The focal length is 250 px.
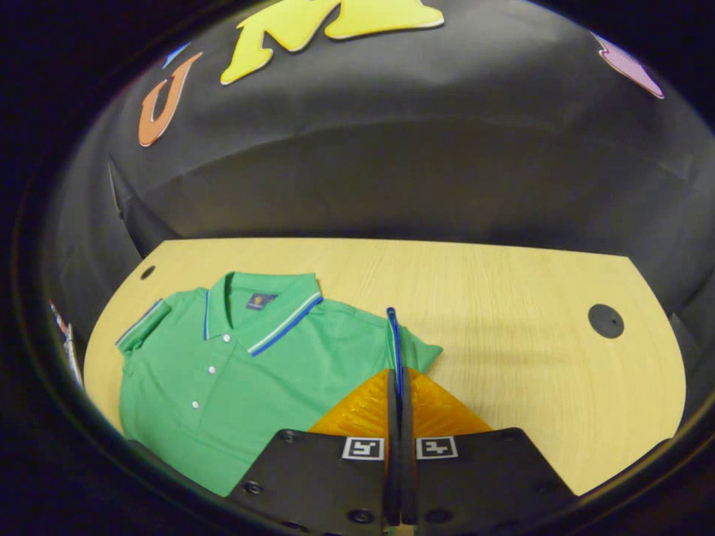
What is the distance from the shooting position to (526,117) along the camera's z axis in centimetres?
17.1

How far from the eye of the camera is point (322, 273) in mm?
314

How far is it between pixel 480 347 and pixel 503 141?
262 millimetres

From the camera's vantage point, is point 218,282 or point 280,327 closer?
point 280,327

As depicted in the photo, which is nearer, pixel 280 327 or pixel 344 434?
pixel 344 434

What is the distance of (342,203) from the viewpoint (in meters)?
0.344

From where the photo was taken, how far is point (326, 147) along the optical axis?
28.1 centimetres

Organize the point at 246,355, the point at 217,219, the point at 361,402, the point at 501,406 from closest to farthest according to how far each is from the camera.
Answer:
the point at 361,402, the point at 501,406, the point at 246,355, the point at 217,219

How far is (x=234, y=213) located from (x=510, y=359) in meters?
0.492

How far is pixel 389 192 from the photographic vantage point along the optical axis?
310 mm

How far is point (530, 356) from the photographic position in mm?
161

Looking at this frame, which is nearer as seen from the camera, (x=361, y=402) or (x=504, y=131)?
(x=361, y=402)

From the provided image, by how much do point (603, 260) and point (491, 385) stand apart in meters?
0.310

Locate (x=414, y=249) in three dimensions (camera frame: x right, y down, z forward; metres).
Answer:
(0.078, -0.029, 0.323)

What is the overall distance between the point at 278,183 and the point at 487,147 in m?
0.301

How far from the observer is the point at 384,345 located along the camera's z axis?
0.205 metres

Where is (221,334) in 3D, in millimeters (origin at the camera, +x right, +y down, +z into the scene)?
(-166, 87, 245)

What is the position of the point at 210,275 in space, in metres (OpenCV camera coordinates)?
(-0.261, 0.012, 0.365)

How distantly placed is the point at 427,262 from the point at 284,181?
25.4cm

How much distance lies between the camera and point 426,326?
8.60 inches

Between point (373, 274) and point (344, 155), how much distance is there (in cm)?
18.1

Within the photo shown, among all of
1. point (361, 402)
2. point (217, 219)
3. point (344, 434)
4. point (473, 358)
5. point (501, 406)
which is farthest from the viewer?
point (217, 219)

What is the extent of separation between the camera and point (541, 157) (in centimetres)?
19.9
